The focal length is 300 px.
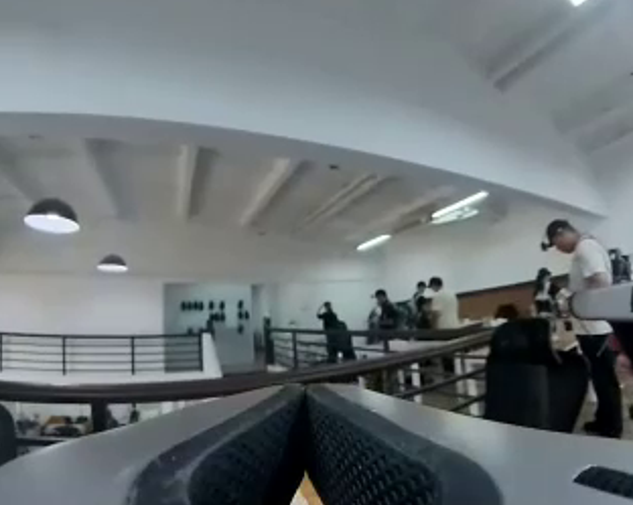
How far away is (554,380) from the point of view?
93.0cm

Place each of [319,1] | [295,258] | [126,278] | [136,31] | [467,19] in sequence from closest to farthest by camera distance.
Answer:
[136,31]
[319,1]
[467,19]
[126,278]
[295,258]

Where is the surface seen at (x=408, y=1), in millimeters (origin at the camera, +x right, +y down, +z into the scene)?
(833, -2152, 2112)

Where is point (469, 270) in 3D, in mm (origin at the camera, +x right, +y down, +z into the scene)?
(2993, 377, 5690)

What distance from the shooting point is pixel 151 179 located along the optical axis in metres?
4.84

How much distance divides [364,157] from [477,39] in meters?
2.12

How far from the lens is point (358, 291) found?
7238mm

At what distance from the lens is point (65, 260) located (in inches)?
200.62

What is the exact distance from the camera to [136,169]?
176.39 inches

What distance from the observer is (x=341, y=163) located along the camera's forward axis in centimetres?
186.8

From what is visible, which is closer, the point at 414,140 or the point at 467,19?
the point at 414,140

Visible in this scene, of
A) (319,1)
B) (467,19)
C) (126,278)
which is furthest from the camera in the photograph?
(126,278)

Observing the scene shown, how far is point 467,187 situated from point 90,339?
22.945 feet

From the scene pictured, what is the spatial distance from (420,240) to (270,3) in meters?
5.65

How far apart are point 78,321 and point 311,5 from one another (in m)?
6.78

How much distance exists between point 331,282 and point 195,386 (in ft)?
20.88

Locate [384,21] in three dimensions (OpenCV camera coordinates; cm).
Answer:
(63.8, -205.3, 228.6)

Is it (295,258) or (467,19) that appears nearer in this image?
(467,19)

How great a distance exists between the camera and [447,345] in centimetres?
180.3

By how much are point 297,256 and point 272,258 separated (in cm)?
60.5

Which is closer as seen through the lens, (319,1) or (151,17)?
(151,17)

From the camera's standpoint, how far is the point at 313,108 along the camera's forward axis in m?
1.70

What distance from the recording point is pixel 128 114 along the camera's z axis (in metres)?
1.21
